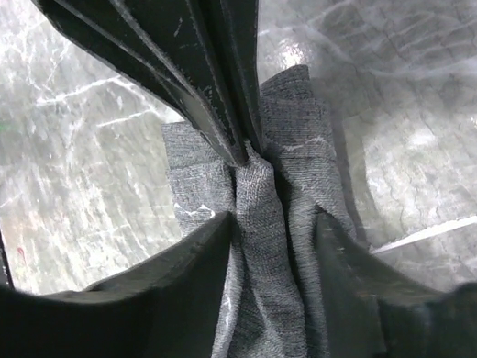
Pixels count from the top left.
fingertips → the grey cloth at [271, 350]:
5.4 cm
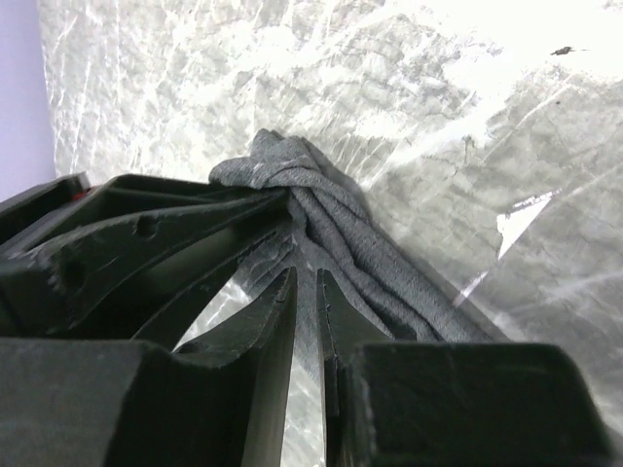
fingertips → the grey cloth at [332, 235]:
3.6 cm
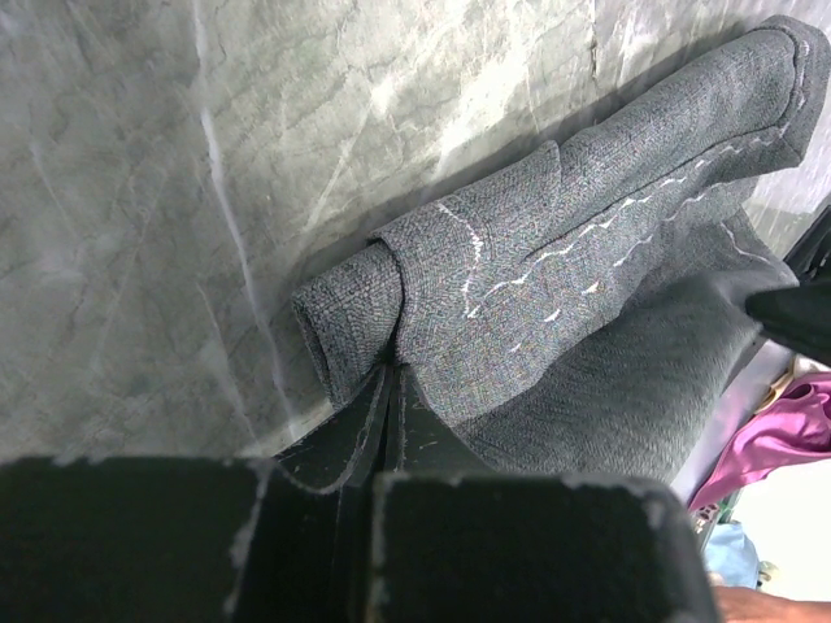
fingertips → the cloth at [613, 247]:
10.4 cm
